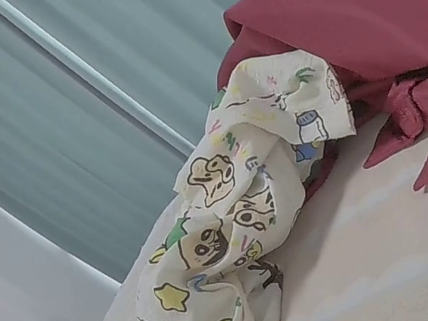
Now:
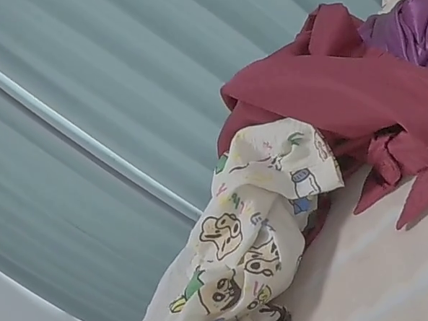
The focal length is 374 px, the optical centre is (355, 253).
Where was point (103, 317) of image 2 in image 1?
[97, 254]
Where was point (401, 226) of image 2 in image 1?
[419, 187]
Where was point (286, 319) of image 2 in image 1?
[278, 279]
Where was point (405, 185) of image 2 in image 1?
[427, 139]
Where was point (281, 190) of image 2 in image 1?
[282, 133]
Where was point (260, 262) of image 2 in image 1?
[252, 214]
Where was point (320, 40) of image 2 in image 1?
out of view
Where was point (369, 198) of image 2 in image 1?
[383, 150]
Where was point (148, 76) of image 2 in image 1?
[157, 8]
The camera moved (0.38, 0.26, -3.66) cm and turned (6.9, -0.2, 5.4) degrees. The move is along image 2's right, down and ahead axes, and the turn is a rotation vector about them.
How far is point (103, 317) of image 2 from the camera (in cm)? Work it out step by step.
Same point in image 1: (97, 254)
Lens distortion: too large to triangulate
Estimated depth: about 237.8 cm
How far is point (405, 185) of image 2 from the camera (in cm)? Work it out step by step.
Same point in image 1: (427, 139)
Lens distortion: small
Corrected for the turn = (427, 139) rotated by (-6.9, 0.2, -5.4) degrees = (418, 181)
Shift in x = 418 - 405 = 13 px
Pixels from centre = 418 - 355 = 63 px
Depth = (focal length * move right - pixels from centre * move ahead) / shift = (374 * 0.38 - 63 * (-3.66)) / 13 = (142.12 - (-230.58)) / 13 = 372.7 / 13 = 28.7 cm
